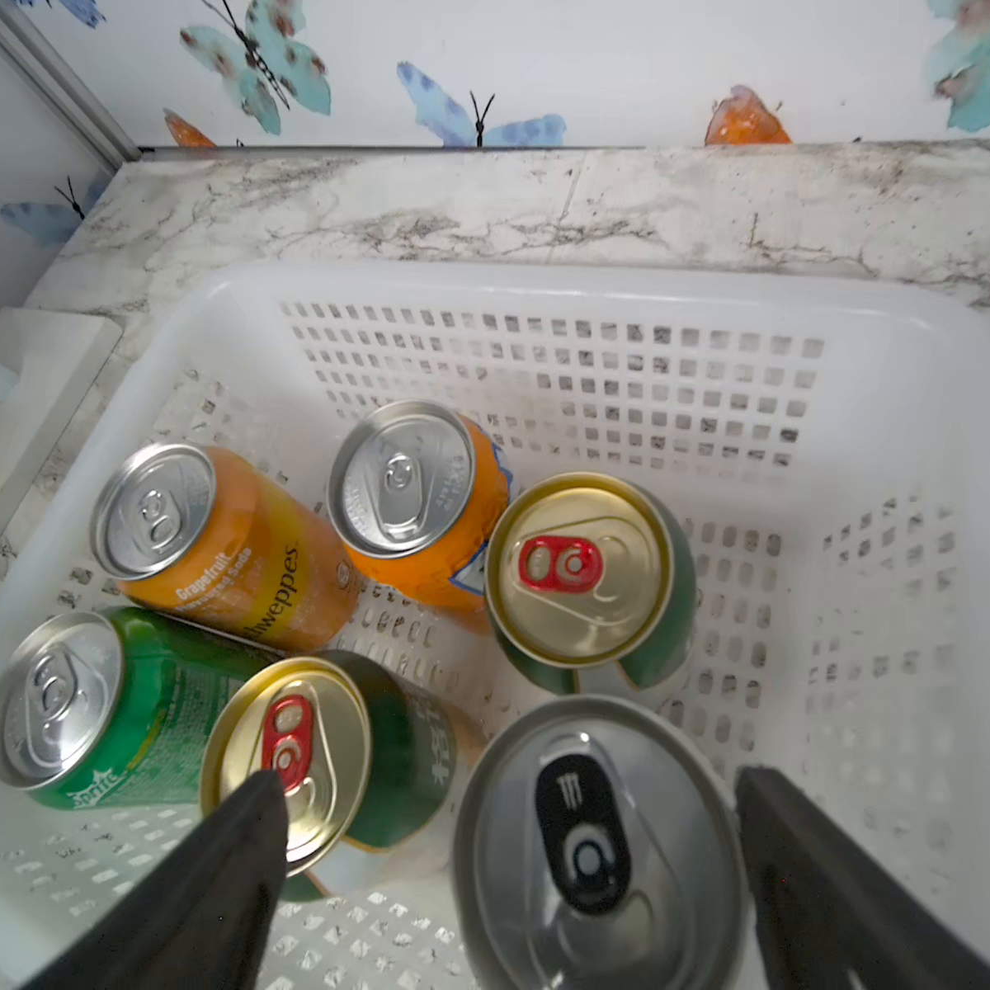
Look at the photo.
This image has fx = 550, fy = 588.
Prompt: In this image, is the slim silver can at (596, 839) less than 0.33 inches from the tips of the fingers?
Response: no

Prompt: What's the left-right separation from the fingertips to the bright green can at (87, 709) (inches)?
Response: left 5.4 inches

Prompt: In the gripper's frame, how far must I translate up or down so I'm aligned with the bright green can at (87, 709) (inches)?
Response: down 2.1 inches

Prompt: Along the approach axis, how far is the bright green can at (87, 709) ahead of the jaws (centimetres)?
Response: 6.9 centimetres

